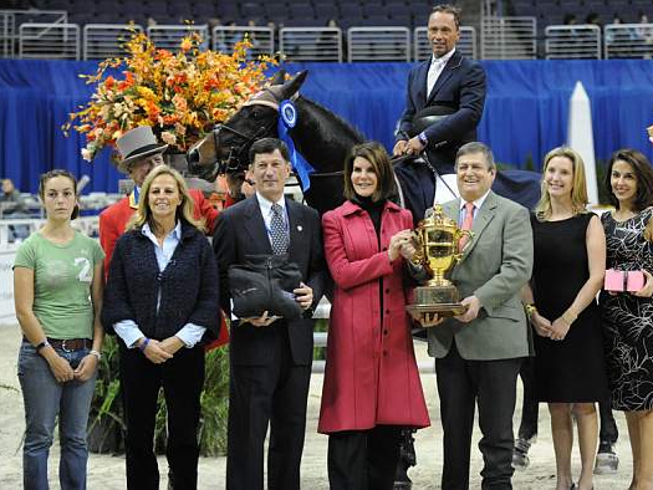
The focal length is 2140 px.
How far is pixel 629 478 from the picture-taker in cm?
1075

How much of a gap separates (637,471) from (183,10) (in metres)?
38.2

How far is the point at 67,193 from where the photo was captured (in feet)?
27.9

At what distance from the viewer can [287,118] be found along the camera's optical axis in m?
9.91

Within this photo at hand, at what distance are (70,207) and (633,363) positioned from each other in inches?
99.2

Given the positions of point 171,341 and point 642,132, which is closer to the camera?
point 171,341

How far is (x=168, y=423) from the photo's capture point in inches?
331

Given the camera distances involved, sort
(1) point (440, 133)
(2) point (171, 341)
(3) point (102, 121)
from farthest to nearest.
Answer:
(3) point (102, 121) > (1) point (440, 133) > (2) point (171, 341)

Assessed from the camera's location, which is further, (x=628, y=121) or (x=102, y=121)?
(x=628, y=121)

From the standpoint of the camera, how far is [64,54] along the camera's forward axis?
4197 centimetres

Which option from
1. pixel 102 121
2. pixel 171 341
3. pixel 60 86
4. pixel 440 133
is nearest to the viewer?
pixel 171 341

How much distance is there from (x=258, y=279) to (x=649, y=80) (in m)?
35.8

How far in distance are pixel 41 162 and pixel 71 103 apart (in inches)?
73.1

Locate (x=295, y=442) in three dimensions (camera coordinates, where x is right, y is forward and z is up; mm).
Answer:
(-122, 8359, -772)

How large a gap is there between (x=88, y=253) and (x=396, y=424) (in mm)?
1405

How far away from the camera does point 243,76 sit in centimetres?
1313

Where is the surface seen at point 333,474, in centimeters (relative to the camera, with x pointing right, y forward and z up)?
(3, 845, -91)

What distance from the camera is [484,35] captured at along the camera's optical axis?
1714 inches

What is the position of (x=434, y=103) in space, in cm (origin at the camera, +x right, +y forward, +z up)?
(57, 1127, 75)

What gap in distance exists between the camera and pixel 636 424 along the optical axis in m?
9.39

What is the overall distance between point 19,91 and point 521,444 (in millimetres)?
31241

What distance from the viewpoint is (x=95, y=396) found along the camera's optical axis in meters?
11.9

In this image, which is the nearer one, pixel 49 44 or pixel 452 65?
pixel 452 65
